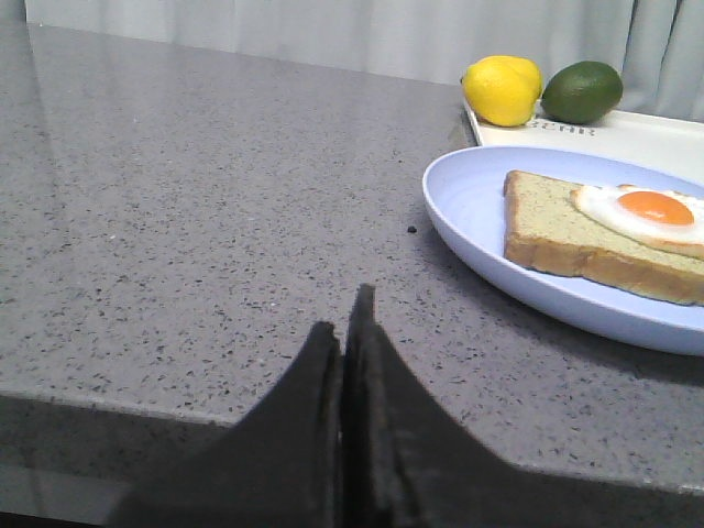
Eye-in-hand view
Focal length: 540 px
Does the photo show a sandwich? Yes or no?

Yes.

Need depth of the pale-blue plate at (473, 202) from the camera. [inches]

Approximately 14.3 inches.

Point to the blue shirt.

Not found.

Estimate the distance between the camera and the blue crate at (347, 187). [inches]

Not visible.

